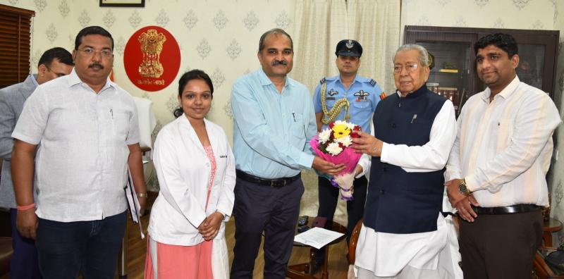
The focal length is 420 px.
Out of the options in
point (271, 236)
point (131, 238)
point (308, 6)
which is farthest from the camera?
point (308, 6)

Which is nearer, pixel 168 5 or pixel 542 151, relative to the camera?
pixel 542 151

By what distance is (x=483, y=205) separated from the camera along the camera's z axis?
212 centimetres

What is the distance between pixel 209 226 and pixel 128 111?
73cm

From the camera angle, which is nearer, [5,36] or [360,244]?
[360,244]

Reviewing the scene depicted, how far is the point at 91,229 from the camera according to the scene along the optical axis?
6.69 feet

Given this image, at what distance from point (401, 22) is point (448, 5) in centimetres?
55

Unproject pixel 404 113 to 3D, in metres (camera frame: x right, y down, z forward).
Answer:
(0.61, -0.13, 2.10)

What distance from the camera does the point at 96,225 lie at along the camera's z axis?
2049mm

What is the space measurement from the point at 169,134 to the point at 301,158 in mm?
709

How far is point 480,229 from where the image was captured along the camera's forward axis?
84.9 inches

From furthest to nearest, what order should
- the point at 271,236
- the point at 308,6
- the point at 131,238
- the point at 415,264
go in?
the point at 308,6 > the point at 131,238 > the point at 271,236 > the point at 415,264

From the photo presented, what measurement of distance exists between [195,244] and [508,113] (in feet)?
5.62

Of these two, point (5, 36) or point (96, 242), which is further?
point (5, 36)

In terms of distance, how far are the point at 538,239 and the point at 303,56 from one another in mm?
3403

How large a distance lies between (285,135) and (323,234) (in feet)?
3.46

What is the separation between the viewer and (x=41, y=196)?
197 cm

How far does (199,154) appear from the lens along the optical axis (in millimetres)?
2191

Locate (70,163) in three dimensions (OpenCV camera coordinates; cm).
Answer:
(-98, 11, 195)

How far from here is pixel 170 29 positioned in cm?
540

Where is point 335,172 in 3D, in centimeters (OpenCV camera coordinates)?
(29, 18, 227)

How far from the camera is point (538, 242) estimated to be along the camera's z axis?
2.12m

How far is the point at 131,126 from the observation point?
89.0 inches
